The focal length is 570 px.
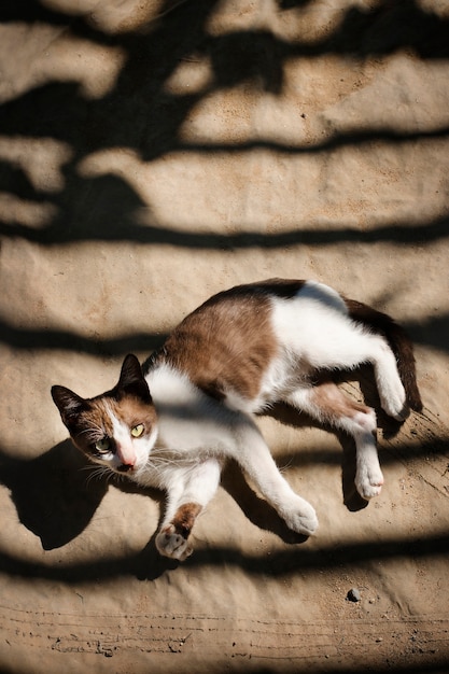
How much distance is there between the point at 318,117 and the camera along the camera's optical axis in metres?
3.35

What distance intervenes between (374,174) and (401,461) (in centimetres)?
161

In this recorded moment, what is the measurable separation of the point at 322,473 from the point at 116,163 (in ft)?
6.70

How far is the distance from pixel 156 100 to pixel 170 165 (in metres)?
0.44

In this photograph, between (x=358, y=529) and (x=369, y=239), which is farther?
(x=369, y=239)

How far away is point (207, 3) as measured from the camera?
3.50m

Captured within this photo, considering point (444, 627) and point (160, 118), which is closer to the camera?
point (444, 627)

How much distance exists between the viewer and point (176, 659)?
2.22m

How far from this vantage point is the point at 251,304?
2650 mm

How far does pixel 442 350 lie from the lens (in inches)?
108

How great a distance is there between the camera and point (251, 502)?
2543 millimetres

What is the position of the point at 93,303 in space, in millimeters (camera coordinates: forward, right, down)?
(2973, -686, -177)

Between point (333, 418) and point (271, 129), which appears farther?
point (271, 129)

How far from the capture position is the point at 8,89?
3.34m

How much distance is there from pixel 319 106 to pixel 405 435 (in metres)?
2.00

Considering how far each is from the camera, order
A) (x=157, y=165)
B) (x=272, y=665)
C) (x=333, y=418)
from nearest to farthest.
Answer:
(x=272, y=665)
(x=333, y=418)
(x=157, y=165)

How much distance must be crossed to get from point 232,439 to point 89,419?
2.00 feet

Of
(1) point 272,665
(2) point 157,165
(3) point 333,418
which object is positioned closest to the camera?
(1) point 272,665

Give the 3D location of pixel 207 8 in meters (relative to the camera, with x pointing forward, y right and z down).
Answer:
(3.49, -0.11, -2.02)

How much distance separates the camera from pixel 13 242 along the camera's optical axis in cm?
303

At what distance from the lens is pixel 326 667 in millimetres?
2180

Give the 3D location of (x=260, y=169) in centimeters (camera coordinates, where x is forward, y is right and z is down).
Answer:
(328, 20, -96)

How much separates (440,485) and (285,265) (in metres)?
1.34
